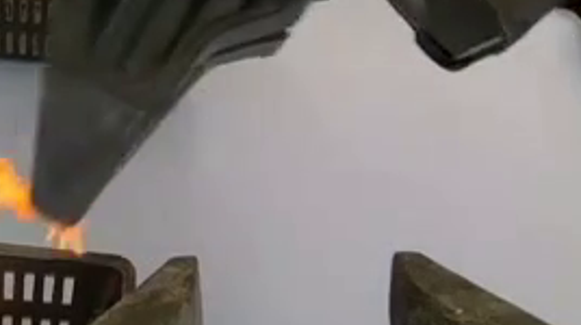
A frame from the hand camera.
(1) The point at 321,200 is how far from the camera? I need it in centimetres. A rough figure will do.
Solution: Depth: 37 cm.
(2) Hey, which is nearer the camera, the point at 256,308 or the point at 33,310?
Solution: The point at 33,310 is nearer the lens.
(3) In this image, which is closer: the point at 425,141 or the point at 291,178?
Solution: The point at 291,178 is the nearer one.
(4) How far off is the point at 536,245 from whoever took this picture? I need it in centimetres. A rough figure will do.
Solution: Approximately 39 cm.
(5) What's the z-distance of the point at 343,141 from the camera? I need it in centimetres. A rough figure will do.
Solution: I'd say 41 cm.
